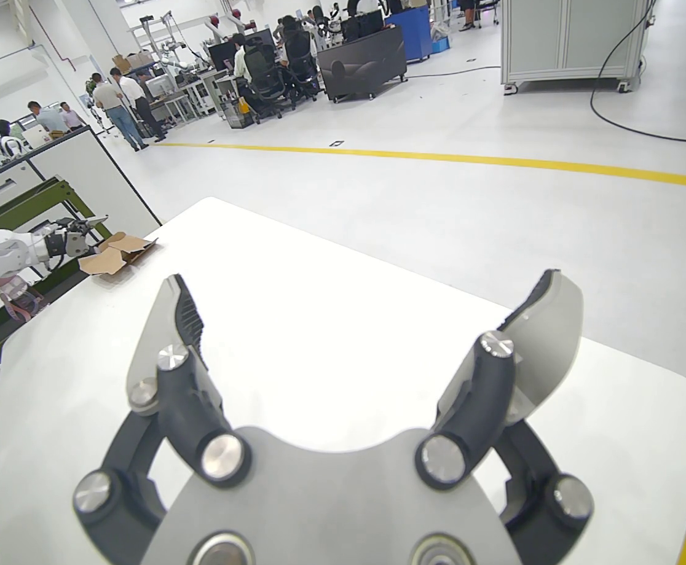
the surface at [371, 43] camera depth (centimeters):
237.9
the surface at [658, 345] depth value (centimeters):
76.0
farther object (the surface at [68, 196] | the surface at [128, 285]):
surface at [68, 196]
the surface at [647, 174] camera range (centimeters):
120.5
